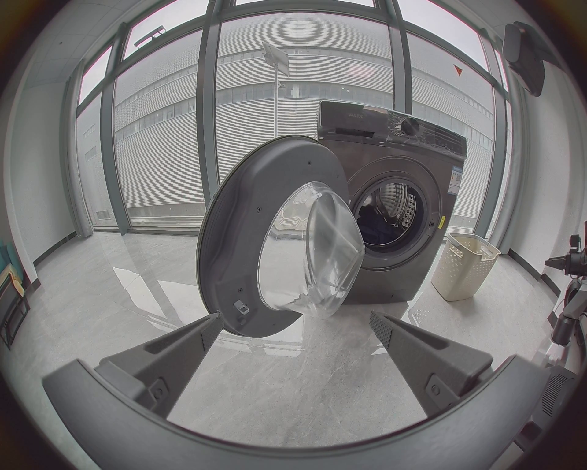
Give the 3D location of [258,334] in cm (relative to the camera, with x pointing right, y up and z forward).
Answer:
(-7.0, -20.3, 28.1)

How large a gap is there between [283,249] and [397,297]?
77.1 centimetres

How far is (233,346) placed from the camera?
0.534m

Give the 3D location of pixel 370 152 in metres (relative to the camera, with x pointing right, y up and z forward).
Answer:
(0.239, 0.253, 0.429)

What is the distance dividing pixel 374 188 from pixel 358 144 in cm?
15.4

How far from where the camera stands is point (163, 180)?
3.976 feet

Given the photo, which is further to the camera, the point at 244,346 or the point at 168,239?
the point at 168,239

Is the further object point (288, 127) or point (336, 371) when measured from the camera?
point (288, 127)

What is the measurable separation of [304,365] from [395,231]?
0.685 m

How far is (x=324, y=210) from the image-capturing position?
28.8 cm

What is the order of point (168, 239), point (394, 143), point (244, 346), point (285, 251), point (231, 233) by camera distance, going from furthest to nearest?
point (168, 239), point (244, 346), point (394, 143), point (285, 251), point (231, 233)

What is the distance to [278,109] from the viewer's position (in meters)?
0.977

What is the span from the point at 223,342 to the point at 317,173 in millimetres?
705

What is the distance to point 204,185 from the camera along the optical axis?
3.665ft

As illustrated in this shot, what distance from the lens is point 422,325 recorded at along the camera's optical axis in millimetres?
573

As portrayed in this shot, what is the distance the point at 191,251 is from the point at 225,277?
1.227 metres

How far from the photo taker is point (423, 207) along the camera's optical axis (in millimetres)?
489

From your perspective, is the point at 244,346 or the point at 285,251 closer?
the point at 285,251

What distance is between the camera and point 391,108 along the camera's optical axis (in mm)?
906

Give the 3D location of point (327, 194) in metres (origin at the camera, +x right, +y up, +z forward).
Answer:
(0.065, 0.075, 0.298)

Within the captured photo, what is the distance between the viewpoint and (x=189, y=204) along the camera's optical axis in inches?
52.30

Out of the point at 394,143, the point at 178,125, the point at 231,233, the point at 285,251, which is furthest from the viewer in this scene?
the point at 178,125
